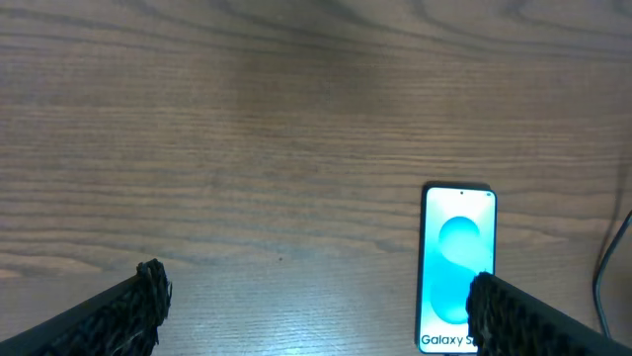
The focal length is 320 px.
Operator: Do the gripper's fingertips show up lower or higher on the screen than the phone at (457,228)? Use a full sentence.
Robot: The gripper's fingertips are lower in the picture.
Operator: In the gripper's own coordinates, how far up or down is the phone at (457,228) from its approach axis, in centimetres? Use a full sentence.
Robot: The TCP, moving up or down in the gripper frame to center on the phone at (457,228), needs to go 10.6 centimetres down.
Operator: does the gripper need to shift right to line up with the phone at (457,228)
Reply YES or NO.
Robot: YES
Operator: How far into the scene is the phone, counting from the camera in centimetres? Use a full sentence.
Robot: The z-distance from the camera to the phone is 30.7 centimetres.
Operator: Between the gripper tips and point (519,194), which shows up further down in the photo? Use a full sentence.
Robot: In the photo, the gripper tips appear further down.
